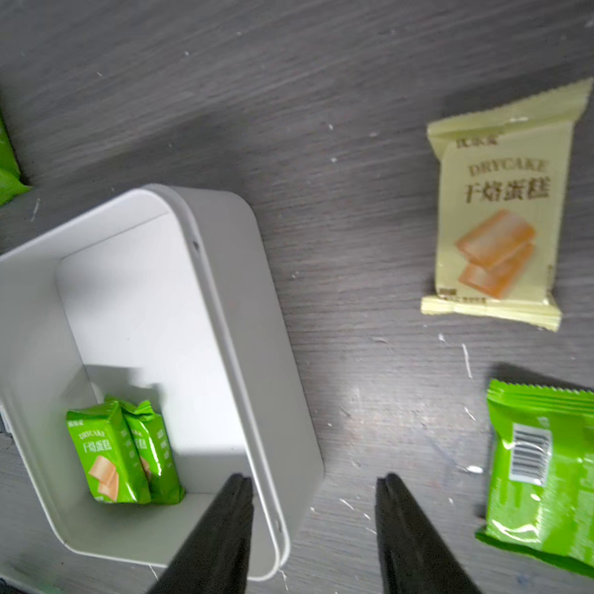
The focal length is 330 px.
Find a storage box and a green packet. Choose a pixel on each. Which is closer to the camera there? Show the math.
Storage box: at (130, 306), depth ~ 22.9 cm
Green packet: at (560, 429), depth ~ 14.6 cm
Depths: 14.6 < 22.9
Closer to the camera: green packet
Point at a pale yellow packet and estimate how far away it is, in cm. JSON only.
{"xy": [503, 149], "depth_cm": 12.9}
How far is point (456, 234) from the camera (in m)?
0.140
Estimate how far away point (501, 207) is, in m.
0.133
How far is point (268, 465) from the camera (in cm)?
14.9
